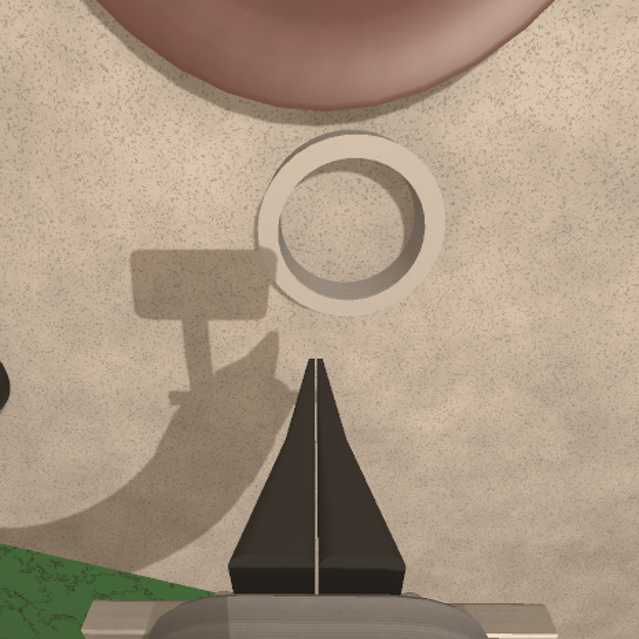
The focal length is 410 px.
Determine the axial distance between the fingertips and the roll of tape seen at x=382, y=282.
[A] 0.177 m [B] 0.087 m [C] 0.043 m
B
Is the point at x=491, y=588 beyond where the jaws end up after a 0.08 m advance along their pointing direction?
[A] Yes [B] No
A
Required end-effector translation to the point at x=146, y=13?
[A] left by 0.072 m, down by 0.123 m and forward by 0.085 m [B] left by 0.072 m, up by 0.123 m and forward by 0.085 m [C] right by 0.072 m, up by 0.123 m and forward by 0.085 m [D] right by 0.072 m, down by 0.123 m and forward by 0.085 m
B
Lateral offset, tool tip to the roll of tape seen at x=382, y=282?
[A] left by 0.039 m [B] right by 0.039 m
B
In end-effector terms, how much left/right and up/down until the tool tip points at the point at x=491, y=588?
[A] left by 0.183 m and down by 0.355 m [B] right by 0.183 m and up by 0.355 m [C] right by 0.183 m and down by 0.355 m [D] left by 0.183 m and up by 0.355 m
C
